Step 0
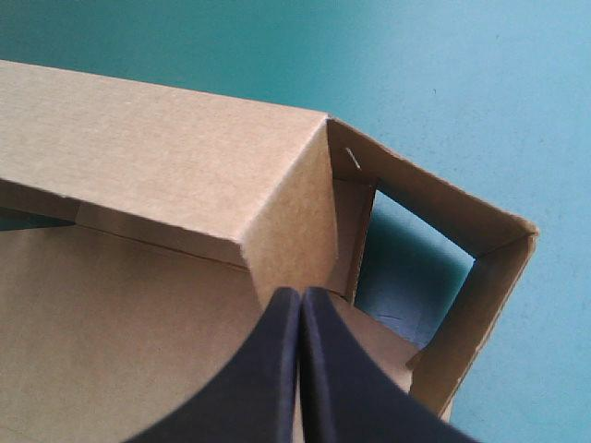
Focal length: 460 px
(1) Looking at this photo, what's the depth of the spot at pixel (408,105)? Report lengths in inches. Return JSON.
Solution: {"answer_in": 17.5}
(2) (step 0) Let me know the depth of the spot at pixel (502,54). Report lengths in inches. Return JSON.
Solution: {"answer_in": 17.6}
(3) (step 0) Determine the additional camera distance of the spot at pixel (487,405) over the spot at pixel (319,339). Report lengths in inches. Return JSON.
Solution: {"answer_in": 9.5}
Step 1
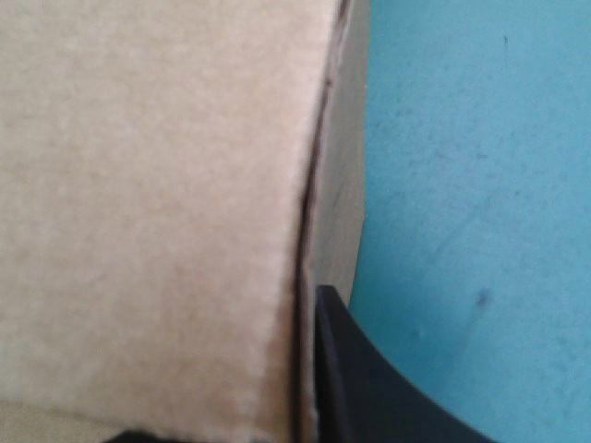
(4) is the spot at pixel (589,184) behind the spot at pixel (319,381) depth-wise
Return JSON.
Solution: {"answer": true}
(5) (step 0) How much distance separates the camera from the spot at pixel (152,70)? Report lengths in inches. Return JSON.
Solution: {"answer_in": 20.4}
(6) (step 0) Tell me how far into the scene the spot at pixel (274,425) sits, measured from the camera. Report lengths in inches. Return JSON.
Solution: {"answer_in": 2.5}
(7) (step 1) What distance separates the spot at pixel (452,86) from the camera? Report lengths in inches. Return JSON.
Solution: {"answer_in": 10.0}
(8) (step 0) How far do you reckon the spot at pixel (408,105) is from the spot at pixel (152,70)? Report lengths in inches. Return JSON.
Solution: {"answer_in": 11.3}
